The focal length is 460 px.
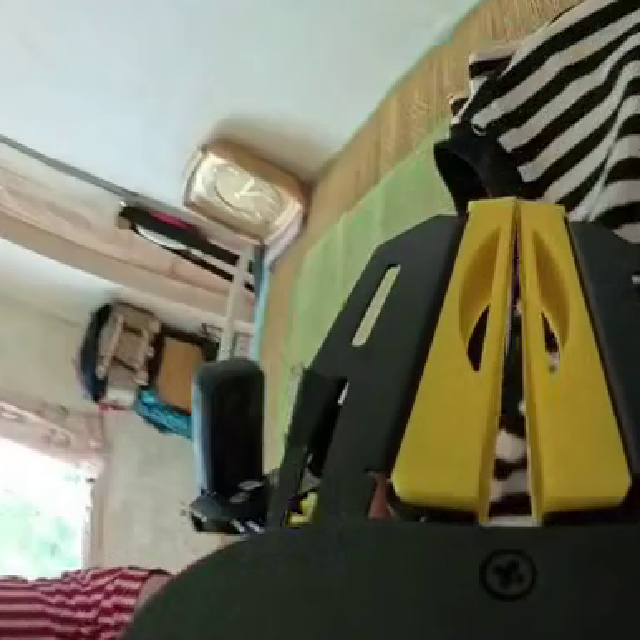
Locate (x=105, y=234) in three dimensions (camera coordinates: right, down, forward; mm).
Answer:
(-1277, -422, 2678)

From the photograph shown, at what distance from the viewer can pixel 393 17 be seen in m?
1.009

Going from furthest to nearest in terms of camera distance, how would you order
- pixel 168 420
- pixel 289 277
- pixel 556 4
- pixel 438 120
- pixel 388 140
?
pixel 168 420
pixel 289 277
pixel 388 140
pixel 438 120
pixel 556 4

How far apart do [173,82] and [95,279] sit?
2.113 m

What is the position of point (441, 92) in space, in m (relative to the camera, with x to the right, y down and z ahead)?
(0.261, -0.531, 0.978)

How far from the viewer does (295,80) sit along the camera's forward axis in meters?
1.290

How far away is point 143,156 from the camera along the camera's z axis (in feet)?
5.935

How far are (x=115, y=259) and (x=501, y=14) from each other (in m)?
2.915

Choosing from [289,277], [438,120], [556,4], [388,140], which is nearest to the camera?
[556,4]

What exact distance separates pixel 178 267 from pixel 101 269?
59.5 centimetres

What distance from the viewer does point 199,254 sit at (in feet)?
7.453

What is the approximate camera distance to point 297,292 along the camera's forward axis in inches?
64.84

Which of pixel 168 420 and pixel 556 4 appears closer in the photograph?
pixel 556 4

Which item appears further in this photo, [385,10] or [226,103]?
[226,103]

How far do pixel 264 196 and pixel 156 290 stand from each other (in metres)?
1.762

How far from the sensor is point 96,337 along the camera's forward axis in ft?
10.789

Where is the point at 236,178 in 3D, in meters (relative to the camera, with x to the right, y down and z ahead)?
(-0.326, -0.495, 1.699)

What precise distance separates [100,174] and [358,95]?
130.8 cm

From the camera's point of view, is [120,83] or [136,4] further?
[120,83]

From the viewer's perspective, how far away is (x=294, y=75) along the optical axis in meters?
1.273

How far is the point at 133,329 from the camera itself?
3440 millimetres

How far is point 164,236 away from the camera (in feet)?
7.193

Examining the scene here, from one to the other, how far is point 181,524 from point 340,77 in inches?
157.52
